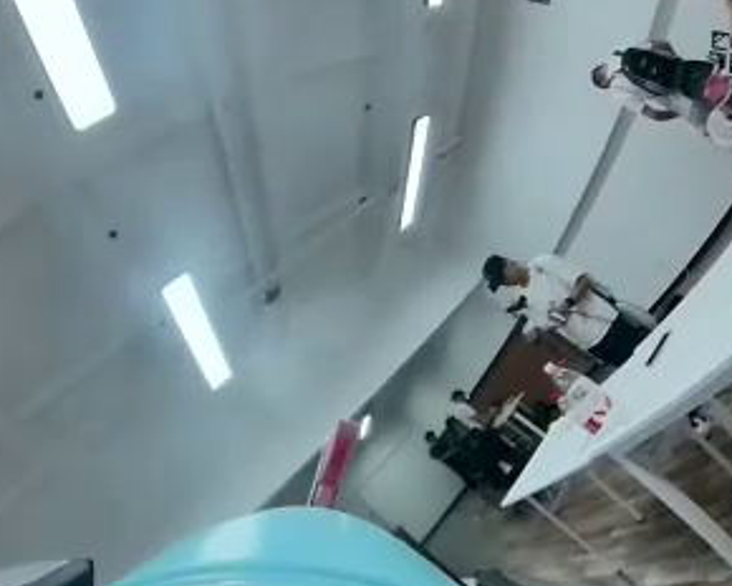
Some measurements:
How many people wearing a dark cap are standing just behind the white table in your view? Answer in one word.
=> One
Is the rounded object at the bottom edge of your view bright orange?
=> No, it's light blue.
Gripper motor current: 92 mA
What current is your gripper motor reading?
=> 92 mA
How do pixel <170, 64> and pixel <132, 228> compare, which is closer to the camera? Format: JSON
=> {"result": "pixel <170, 64>"}
What's the z-distance of pixel <501, 238> from the camera? (in feet) Format: JSON
=> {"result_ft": 18.5}
Am I right that the spot seen at <591, 410> is closer to the camera than pixel <263, 471>, or not? Format: JSON
=> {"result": true}
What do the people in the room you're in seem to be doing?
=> Standing or sitting around tables
